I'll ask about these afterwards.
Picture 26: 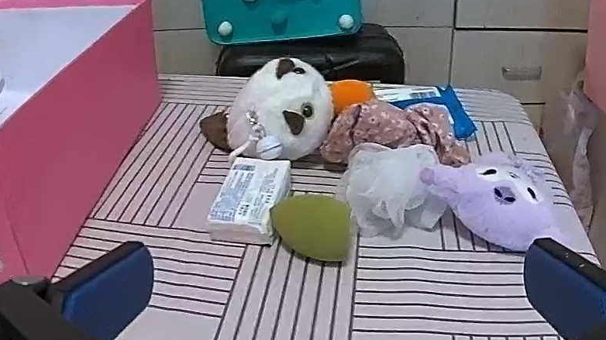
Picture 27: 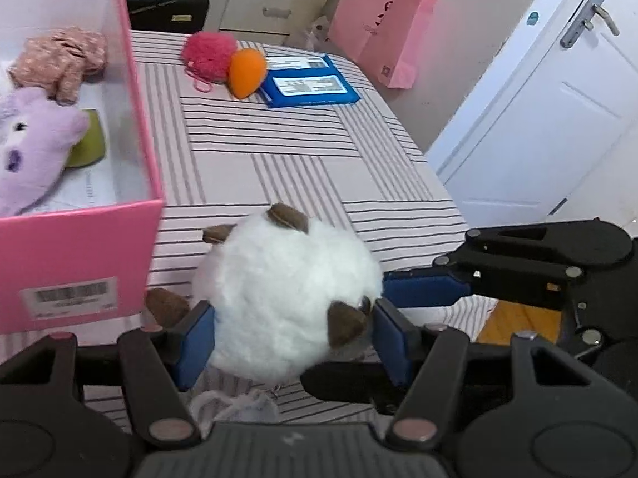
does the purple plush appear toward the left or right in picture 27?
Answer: left
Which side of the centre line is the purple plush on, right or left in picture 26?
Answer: right
